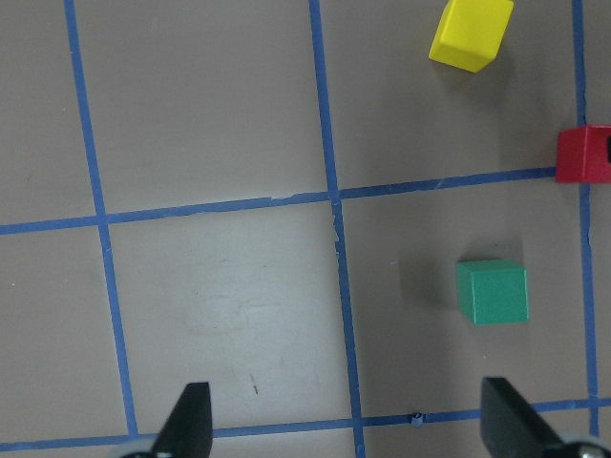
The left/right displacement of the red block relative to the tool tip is 8.8 in to the right.
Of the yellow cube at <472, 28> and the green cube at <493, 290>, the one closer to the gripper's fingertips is the green cube.
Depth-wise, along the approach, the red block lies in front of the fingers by 9.2 in.
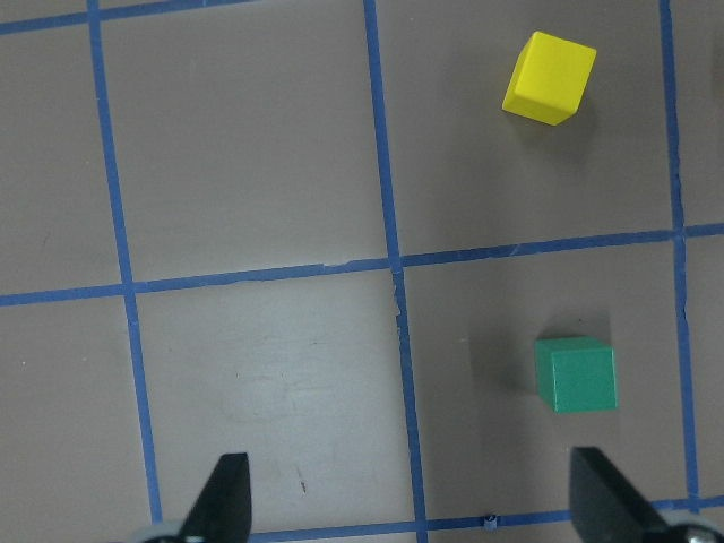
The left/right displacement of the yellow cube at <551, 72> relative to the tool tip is 5.0 in to the right.
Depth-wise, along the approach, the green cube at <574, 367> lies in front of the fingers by 9.7 in.
